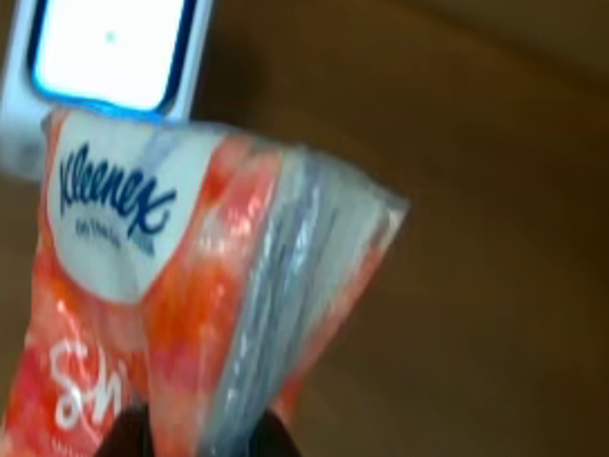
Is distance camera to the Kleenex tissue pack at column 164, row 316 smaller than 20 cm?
yes
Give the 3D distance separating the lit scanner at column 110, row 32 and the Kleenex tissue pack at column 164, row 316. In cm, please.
26.8 cm
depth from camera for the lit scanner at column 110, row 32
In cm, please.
32.7 cm
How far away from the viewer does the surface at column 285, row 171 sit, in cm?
8.6 cm
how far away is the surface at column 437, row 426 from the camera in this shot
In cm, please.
42.9 cm
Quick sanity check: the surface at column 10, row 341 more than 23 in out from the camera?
no
